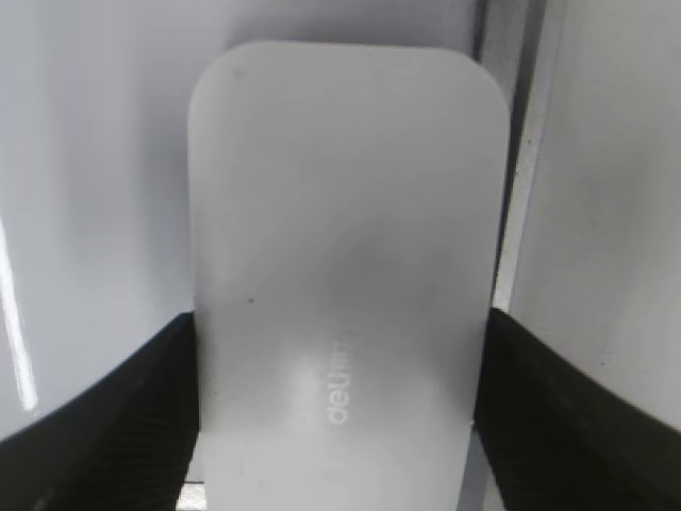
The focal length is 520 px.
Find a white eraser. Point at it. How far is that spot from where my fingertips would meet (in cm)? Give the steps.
Where the fingertips would meet: at (337, 345), depth ~ 12.1 cm
White eraser: at (346, 213), depth ~ 10.1 cm
Forward = object depth - fingertip depth = 10.1 - 12.1 = -2.0 cm
Right of the fingertips ~ 0.2 cm
Down from the fingertips ~ -3.0 cm
Straight-line distance = sqrt(forward**2 + right**2 + down**2) = sqrt((-2.0)**2 + 0.2**2 + (-3.0)**2) = 3.6 cm
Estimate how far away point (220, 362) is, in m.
0.107
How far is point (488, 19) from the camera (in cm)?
11.5
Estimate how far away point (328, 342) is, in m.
0.106
